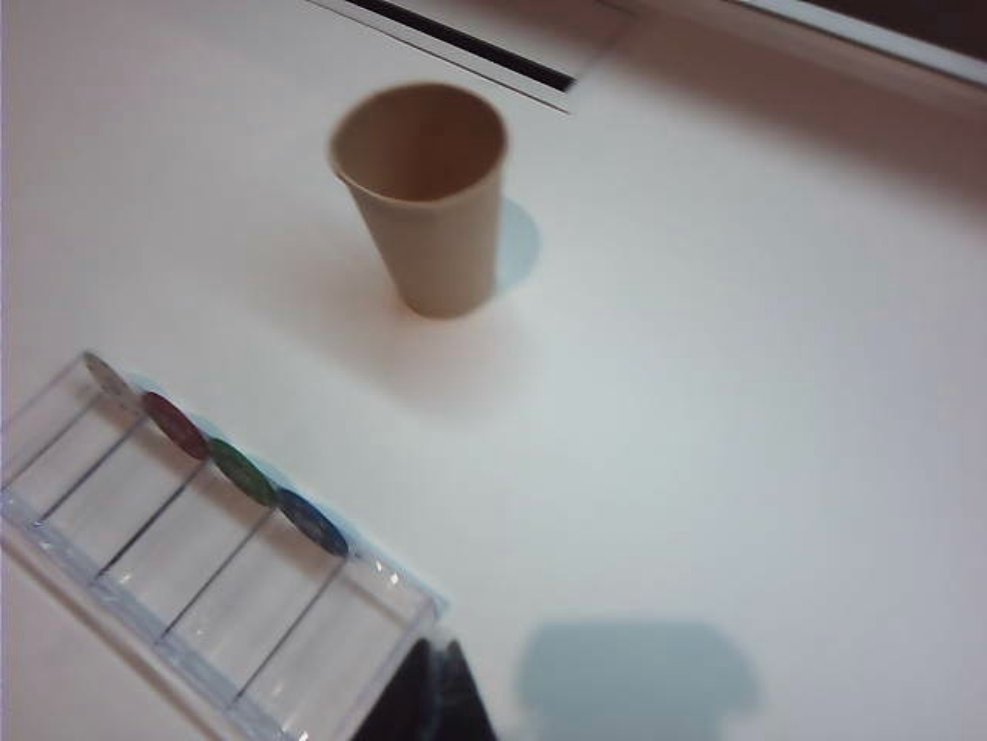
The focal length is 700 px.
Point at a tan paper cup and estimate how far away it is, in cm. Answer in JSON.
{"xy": [417, 153], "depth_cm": 33.9}
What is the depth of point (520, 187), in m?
0.407
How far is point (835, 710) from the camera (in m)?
0.265
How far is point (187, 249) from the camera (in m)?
0.391
